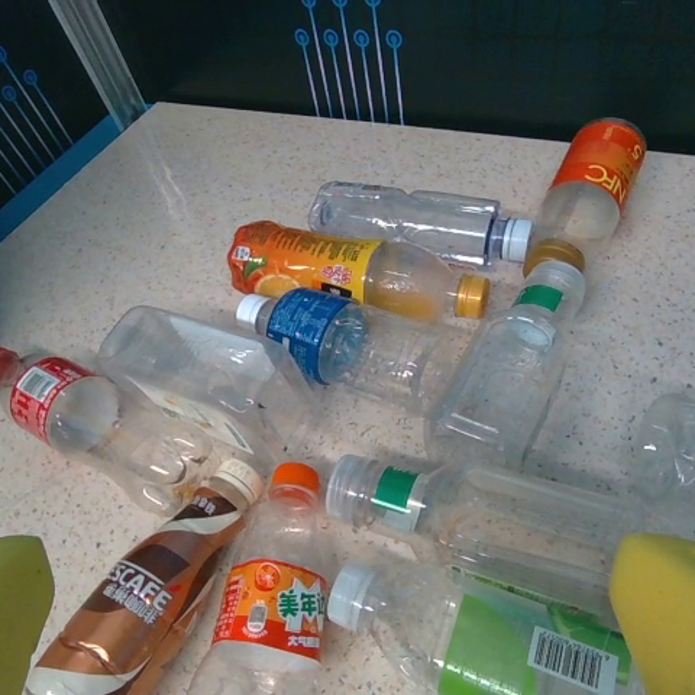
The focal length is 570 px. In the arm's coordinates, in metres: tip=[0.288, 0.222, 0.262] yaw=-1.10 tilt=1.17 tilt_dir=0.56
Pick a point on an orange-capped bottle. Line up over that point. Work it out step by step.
Orange-capped bottle: at (277, 610)
Where the gripper would land: below the picture
Error right in the picture ≈ -0.068 m
Error up in the picture ≈ 0.050 m
Picture right, in the arm's axes = (cos(yaw), sin(yaw)) = (cos(-1.10), sin(-1.10)) = (0.454, -0.891)
Picture up, in the arm's axes = (-sin(yaw), cos(yaw)) = (0.891, 0.454)
Move = error right × picture right + error up × picture up = -0.068 × (0.454, -0.891) + 0.050 × (0.891, 0.454) = (0.014, 0.083) m
Target = tip + move = (0.288, 0.222) + (0.014, 0.083) = (0.302, 0.305) m
Distance to move = √(0.014² + 0.083²) = 0.084 m
Lined up before moving (within 0.02 m)? 0.084 ≥ 0.02, so no
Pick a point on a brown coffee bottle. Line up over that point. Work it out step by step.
Brown coffee bottle: at (138, 600)
Where the gripper would land: below the picture
Error right in the picture ≈ -0.143 m
Error up in the picture ≈ 0.058 m
Picture right, in the arm's axes = (cos(yaw), sin(yaw)) = (cos(-1.10), sin(-1.10)) = (0.454, -0.891)
Picture up, in the arm's axes = (-sin(yaw), cos(yaw)) = (0.891, 0.454)
Move = error right × picture right + error up × picture up = -0.143 × (0.454, -0.891) + 0.058 × (0.891, 0.454) = (-0.013, 0.154) m
Target = tip + move = (0.288, 0.222) + (-0.013, 0.154) = (0.275, 0.376) m
Distance to move = √((-0.013)² + 0.154²) = 0.155 m
Lined up before moving (within 0.02 m)? 0.155 ≥ 0.02, so no
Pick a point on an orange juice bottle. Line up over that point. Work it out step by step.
Orange juice bottle: at (333, 267)
Where the gripper would land: below the picture
Error right in the picture ≈ -0.033 m
Error up in the picture ≈ 0.287 m
Picture right, in the arm's axes = (cos(yaw), sin(yaw)) = (cos(-1.10), sin(-1.10)) = (0.454, -0.891)
Picture up, in the arm's axes = (-sin(yaw), cos(yaw)) = (0.891, 0.454)
Move = error right × picture right + error up × picture up = -0.033 × (0.454, -0.891) + 0.287 × (0.891, 0.454) = (0.241, 0.160) m
Target = tip + move = (0.288, 0.222) + (0.241, 0.160) = (0.529, 0.382) m
Distance to move = √(0.241² + 0.160²) = 0.289 m
Lined up before moving (within 0.02 m)? 0.289 ≥ 0.02, so no
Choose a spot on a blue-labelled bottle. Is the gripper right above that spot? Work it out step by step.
Blue-labelled bottle: at (312, 330)
Where the gripper would land: below the picture
Error right in the picture ≈ -0.049 m
Error up in the picture ≈ 0.226 m
Picture right, in the arm's axes = (cos(yaw), sin(yaw)) = (cos(-1.10), sin(-1.10)) = (0.454, -0.891)
Picture up, in the arm's axes = (-sin(yaw), cos(yaw)) = (0.891, 0.454)
Move = error right × picture right + error up × picture up = -0.049 × (0.454, -0.891) + 0.226 × (0.891, 0.454) = (0.179, 0.146) m
Target = tip + move = (0.288, 0.222) + (0.179, 0.146) = (0.467, 0.368) m
Distance to move = √(0.179² + 0.146²) = 0.231 m
Lined up (within 0.02 m)? 0.231 ≥ 0.02, so no
